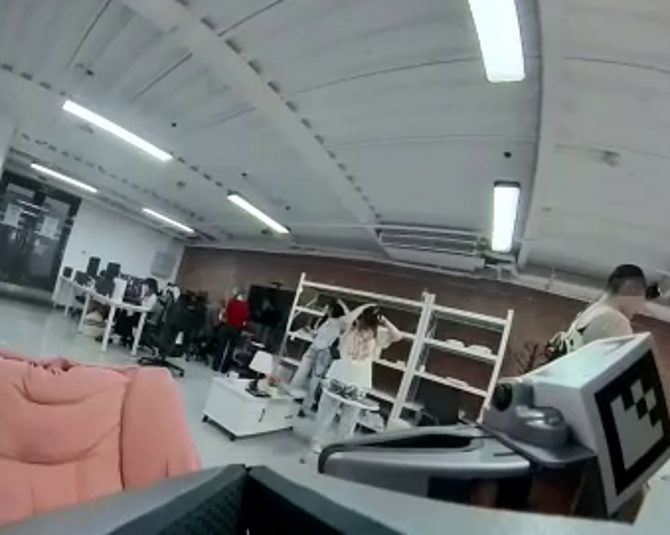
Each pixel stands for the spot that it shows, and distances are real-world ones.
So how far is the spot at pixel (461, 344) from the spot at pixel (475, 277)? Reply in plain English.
Straight line: 108 centimeters.
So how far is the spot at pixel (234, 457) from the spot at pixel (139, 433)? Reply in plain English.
Straight line: 175 centimeters.
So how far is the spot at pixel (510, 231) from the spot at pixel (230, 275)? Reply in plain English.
Straight line: 459 centimeters.
